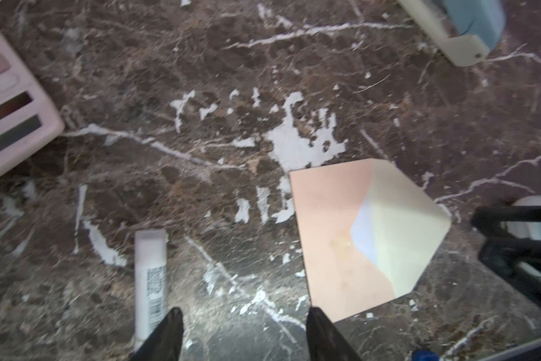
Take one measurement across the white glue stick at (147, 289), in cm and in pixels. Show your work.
True size ≈ 2.4 cm
Edges: (135, 290), (166, 289)
Size in pixels = sqrt((166 - 135)^2 + (290 - 289)^2) = 31 px
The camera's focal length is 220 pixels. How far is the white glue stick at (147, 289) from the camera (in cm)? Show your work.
Depth = focal length * true size / size in pixels = 220 * 2.4 / 31 = 17.0 cm
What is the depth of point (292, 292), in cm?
23.3
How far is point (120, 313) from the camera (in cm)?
19.2
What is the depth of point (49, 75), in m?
0.19
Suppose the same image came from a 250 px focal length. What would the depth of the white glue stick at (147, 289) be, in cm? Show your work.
Depth = focal length * true size / size in pixels = 250 * 2.4 / 31 = 19.4 cm
